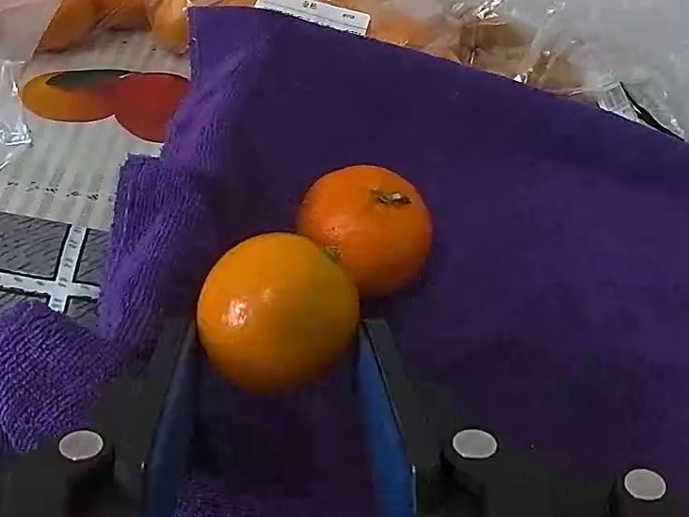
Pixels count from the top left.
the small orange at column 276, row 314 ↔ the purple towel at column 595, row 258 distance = 17.4 cm
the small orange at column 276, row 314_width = 3.2 cm
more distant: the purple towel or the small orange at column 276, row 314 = the purple towel
